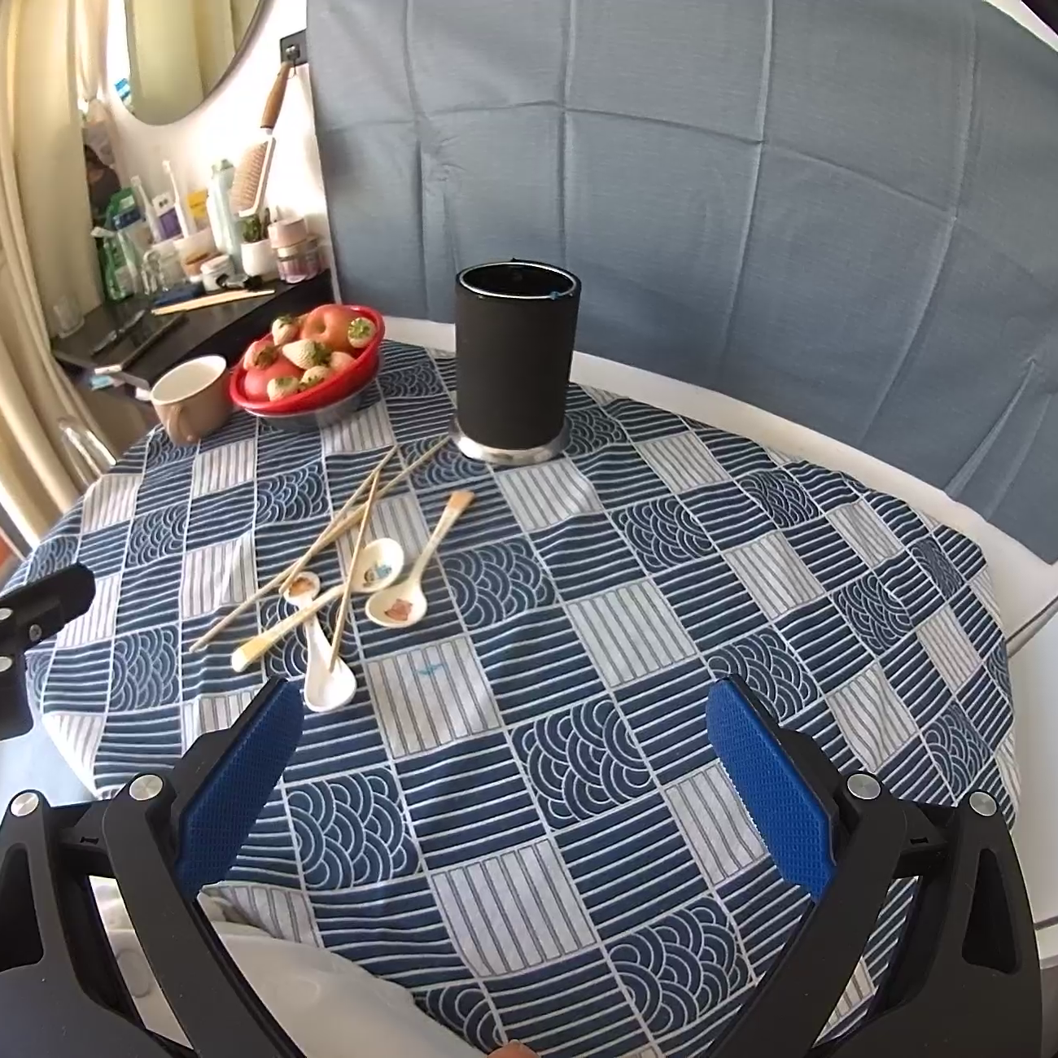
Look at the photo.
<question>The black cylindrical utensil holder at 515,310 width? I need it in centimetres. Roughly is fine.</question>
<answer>10 centimetres</answer>
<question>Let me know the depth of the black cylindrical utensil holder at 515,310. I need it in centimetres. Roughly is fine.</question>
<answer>35 centimetres</answer>
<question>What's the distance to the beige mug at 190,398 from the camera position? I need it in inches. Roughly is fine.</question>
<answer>18 inches</answer>
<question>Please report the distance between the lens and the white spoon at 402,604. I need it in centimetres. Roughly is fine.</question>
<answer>36 centimetres</answer>
